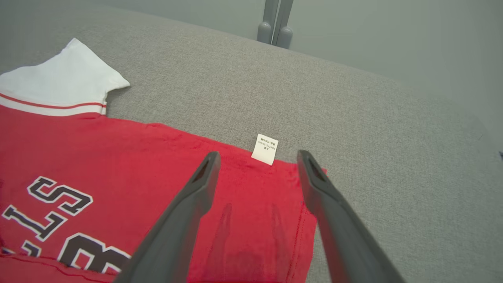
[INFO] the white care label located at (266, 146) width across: 25mm
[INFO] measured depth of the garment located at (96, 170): 201mm
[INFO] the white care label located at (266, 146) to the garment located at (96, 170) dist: 183mm
